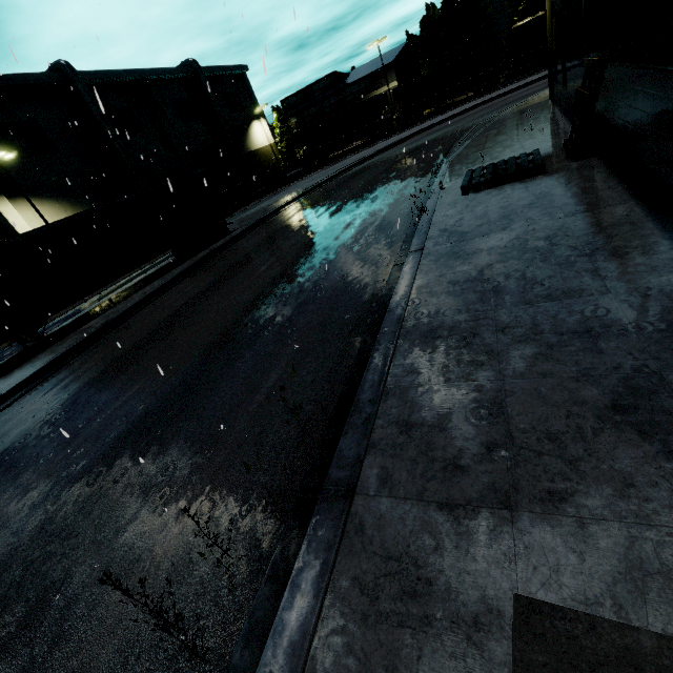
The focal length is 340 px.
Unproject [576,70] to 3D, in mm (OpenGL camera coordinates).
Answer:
(7671, 8476, -10742)

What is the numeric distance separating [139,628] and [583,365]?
4.75 meters

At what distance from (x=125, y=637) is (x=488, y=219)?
8.40 meters

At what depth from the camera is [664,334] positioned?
3.20 metres

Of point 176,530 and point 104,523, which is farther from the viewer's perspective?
point 104,523

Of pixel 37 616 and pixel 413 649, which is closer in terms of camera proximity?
pixel 413 649

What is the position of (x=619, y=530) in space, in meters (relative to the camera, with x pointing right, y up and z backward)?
(1.79, -1.22, -2.12)

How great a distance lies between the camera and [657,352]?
306 cm

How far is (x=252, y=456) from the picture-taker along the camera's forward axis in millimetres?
4254

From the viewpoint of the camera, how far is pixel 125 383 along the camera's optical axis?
7758 mm

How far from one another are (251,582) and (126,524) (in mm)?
2129

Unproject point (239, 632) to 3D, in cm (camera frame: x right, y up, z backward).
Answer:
(-77, -236, -268)

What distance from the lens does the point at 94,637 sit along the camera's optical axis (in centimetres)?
308

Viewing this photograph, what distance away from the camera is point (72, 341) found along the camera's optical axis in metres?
12.1

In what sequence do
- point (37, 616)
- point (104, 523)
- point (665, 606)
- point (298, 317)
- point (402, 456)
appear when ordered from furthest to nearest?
1. point (298, 317)
2. point (104, 523)
3. point (37, 616)
4. point (402, 456)
5. point (665, 606)

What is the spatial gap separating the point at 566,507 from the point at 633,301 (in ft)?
8.76

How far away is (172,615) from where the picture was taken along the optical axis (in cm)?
298

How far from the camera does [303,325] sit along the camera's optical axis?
22.5 ft

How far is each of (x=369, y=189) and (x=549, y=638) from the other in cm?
1749

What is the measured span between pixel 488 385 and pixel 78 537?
5.25 metres

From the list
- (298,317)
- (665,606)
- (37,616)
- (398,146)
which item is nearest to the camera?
(665,606)

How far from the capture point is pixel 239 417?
504 cm

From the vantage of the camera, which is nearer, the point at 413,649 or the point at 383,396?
the point at 413,649
